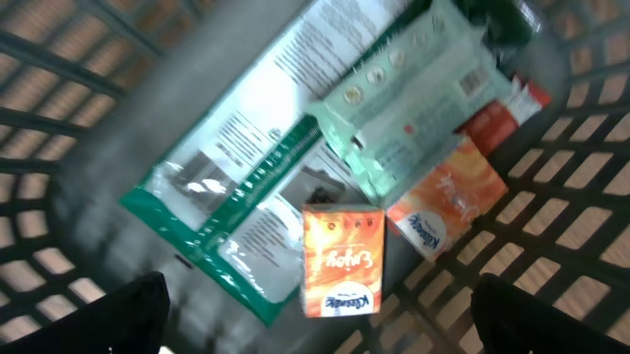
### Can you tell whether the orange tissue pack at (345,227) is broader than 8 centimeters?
no

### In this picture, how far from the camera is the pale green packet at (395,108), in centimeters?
That's 21.1 centimeters.

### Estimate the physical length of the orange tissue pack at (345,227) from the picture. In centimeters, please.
7.5 centimeters or so.

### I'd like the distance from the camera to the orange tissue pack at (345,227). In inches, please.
Its depth is about 8.1 inches.

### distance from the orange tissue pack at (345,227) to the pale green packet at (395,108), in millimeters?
It comes to 85 millimeters.

